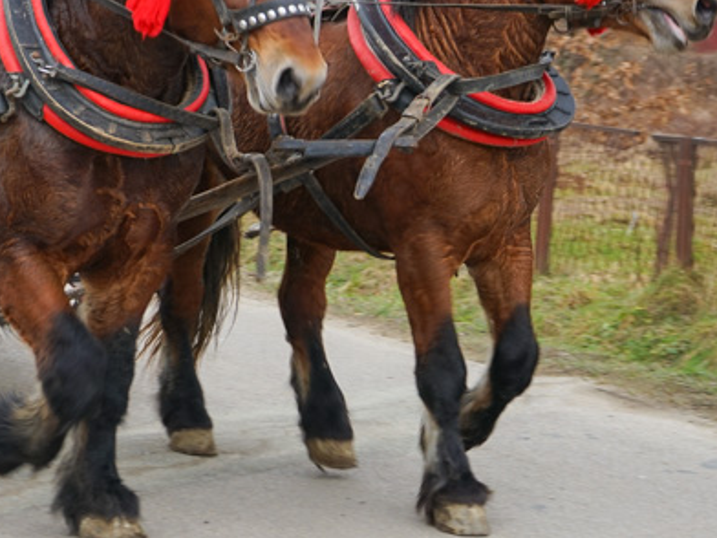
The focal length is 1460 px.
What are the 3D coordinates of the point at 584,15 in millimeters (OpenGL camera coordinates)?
(720, 810, -4681)

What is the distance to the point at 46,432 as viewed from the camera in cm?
429

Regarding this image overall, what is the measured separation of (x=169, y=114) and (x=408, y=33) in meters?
0.99

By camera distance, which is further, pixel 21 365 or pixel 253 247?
pixel 253 247

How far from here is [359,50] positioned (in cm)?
487

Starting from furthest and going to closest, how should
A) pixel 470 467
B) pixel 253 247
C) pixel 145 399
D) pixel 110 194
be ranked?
pixel 253 247 > pixel 145 399 > pixel 470 467 > pixel 110 194

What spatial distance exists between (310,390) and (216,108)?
139 centimetres

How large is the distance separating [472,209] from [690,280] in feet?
12.0

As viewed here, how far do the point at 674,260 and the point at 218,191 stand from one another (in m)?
4.09

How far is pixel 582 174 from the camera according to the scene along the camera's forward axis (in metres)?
9.40

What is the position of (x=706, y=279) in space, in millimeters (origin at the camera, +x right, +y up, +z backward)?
(1858, -50, -7958)

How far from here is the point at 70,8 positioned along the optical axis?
4.27m

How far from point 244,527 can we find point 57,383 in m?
0.89

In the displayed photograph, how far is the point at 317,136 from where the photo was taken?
5108mm

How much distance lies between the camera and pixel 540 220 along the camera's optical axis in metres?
9.34

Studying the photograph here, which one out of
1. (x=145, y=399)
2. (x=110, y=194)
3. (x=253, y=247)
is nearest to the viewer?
(x=110, y=194)

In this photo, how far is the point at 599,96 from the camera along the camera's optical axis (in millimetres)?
13095

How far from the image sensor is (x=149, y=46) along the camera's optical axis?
13.8 ft

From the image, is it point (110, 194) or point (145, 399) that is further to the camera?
point (145, 399)

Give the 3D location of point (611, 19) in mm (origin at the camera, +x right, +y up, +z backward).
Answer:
(814, 805, -4727)

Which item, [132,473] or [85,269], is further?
[132,473]

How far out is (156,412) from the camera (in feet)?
19.3

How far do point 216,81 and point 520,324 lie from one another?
51.1 inches
